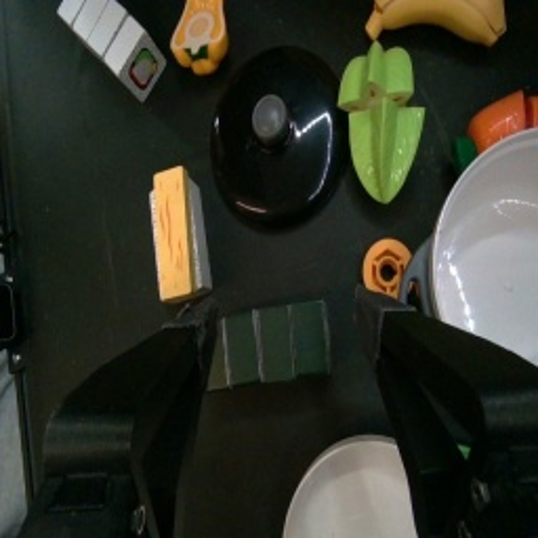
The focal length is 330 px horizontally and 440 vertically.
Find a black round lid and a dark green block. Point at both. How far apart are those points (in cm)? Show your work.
Black round lid: at (278, 135), depth ≈ 24.9 cm
Dark green block: at (274, 324), depth ≈ 22.4 cm
Difference in the image plane ≈ 10.4 cm
Depth difference = 24.9 − 22.4 = 2.5 cm
Total distance = √(difference in the image plane² + depth difference²) = √(10.4² + 2.5²) = 10.7 cm
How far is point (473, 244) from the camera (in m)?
0.226
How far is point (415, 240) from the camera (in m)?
0.243
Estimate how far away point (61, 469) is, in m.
0.070
